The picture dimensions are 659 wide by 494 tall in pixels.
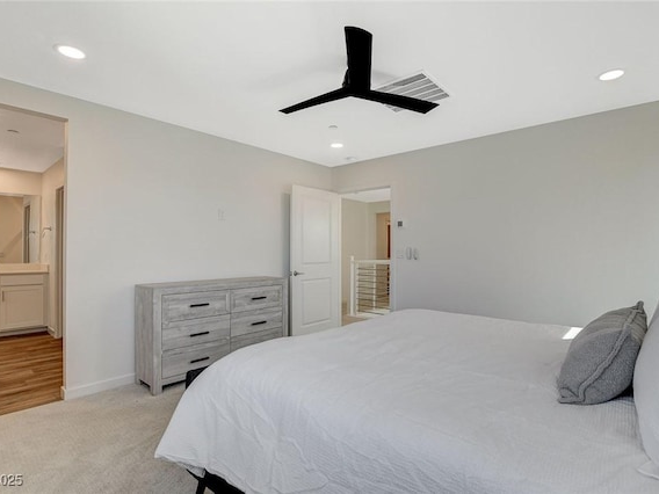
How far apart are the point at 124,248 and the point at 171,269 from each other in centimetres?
46

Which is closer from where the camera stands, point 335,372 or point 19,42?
point 335,372

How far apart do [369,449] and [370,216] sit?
315 inches

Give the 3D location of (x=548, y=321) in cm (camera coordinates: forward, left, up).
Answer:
(329, -205, -70)

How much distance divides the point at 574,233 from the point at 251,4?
10.4 feet

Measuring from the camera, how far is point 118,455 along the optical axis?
198cm

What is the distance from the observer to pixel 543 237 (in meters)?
3.32

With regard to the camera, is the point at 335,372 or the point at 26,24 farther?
the point at 26,24

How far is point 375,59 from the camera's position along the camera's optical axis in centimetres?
222

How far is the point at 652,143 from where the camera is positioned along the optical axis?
282 centimetres

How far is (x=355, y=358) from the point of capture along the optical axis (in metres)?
1.56

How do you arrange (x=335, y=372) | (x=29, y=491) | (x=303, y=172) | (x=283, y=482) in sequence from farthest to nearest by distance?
1. (x=303, y=172)
2. (x=29, y=491)
3. (x=335, y=372)
4. (x=283, y=482)

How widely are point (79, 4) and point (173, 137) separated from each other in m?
1.72

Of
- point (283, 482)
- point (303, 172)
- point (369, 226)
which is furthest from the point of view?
point (369, 226)

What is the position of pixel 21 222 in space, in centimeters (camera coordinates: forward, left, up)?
(545, 481, 39)

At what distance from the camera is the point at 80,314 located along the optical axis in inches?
112

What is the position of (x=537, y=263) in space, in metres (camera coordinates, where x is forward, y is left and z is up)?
(3.35, -1.99, -0.16)

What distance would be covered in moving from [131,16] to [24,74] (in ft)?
4.18

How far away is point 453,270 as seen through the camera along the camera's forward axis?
12.8ft

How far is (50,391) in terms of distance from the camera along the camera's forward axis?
2915mm

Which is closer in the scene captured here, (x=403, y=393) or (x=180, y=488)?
(x=403, y=393)

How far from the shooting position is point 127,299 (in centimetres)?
311

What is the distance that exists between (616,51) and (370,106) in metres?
1.62
